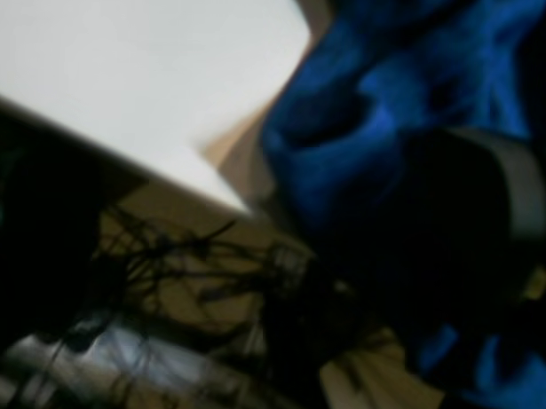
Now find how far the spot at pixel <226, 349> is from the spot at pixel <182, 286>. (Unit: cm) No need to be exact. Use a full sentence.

The estimated distance from the spot at pixel <226, 349> to the spot at pixel <182, 286> is 12 cm.

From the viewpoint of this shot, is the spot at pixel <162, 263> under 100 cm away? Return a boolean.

True

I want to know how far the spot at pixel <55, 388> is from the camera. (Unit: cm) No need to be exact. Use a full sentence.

The z-distance from the camera to the spot at pixel <55, 388> is 72 cm.

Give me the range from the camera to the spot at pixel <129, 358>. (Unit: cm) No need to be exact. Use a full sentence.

From the viewpoint of this photo, the spot at pixel <129, 358> is 72 cm away.

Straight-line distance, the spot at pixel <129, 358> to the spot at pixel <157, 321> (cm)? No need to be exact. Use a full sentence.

The distance of the spot at pixel <129, 358> from the spot at pixel <157, 321> is about 7 cm.

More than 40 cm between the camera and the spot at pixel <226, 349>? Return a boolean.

True

